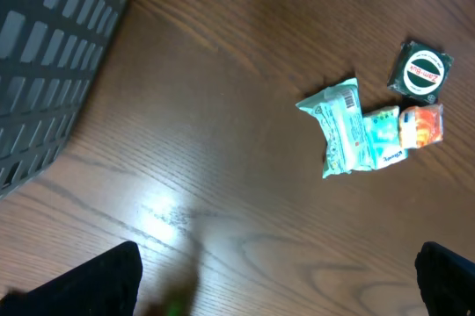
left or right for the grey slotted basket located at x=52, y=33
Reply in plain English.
The grey slotted basket located at x=52, y=33 lies to the gripper's left.
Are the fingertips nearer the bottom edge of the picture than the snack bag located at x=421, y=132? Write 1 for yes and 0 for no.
1.
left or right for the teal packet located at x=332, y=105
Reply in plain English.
The teal packet located at x=332, y=105 lies to the gripper's right.
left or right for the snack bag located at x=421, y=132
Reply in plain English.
The snack bag located at x=421, y=132 lies to the gripper's right.
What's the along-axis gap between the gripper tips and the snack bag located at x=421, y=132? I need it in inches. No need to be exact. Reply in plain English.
The gripper's remaining advance to be level with the snack bag located at x=421, y=132 is 11 inches.
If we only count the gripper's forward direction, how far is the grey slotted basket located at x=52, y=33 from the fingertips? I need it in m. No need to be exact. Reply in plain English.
In the pointing direction, the distance still to close between the jaws and the grey slotted basket located at x=52, y=33 is 0.15 meters.
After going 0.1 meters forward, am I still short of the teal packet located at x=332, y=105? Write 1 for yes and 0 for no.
1
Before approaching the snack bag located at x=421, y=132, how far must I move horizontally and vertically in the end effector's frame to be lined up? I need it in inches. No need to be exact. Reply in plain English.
In the gripper's frame, pointing the fingers straight at the snack bag located at x=421, y=132 calls for a shift of 7 inches to the right and 2 inches down.
